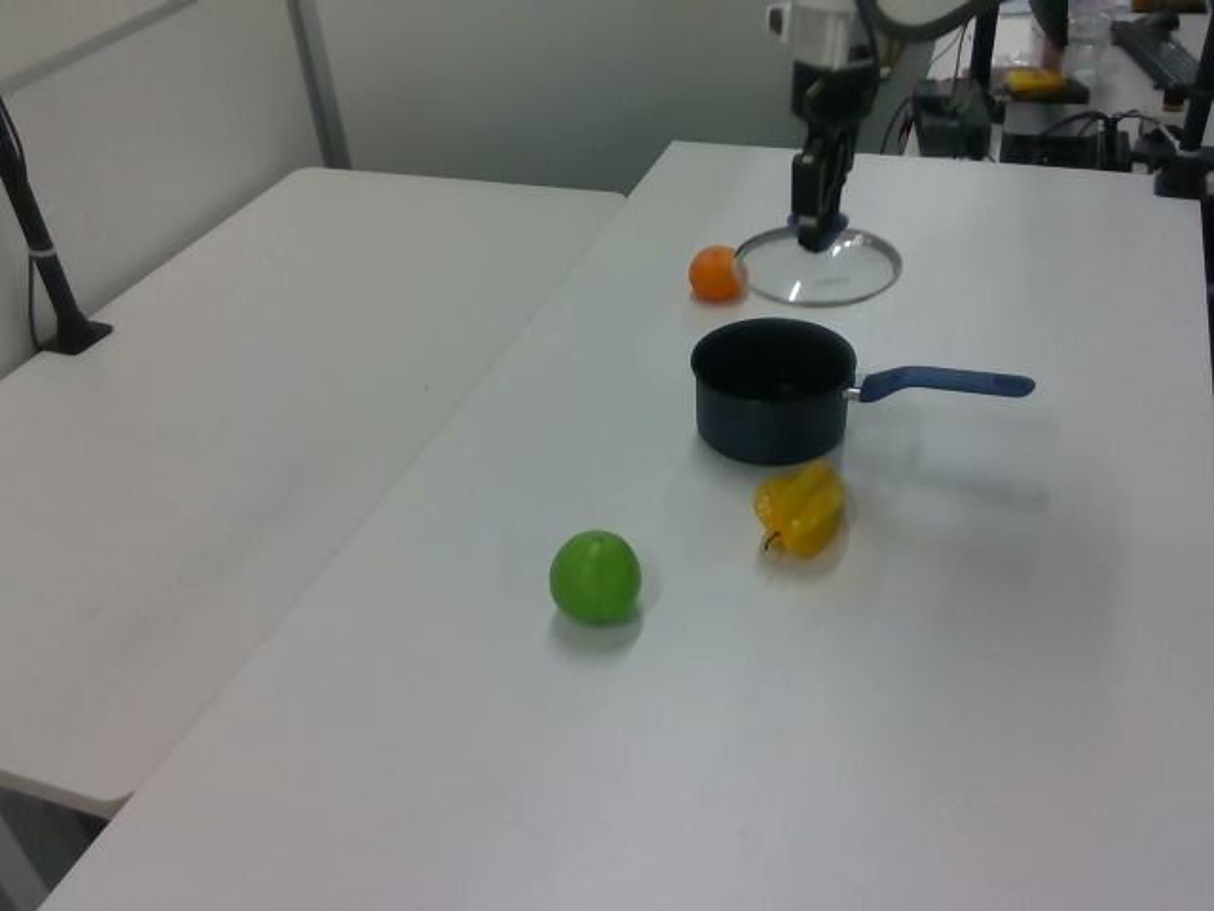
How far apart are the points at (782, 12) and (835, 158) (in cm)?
14.0
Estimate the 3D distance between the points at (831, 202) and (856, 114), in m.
0.126
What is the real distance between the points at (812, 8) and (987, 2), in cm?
17.7
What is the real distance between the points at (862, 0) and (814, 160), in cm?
16.8
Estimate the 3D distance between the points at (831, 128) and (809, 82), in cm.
4.6
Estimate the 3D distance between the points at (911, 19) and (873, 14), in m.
0.033
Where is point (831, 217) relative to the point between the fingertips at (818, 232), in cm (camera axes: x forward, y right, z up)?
1.6, 1.6, 1.8
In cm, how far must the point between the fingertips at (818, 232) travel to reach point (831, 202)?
3.5
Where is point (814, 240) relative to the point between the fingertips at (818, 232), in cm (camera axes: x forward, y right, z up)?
-3.4, -1.0, -1.4
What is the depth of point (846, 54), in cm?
100.4
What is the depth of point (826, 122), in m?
1.049
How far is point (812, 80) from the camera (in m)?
1.033
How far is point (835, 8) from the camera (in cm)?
98.3
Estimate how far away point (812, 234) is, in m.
1.113
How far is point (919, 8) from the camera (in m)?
0.869
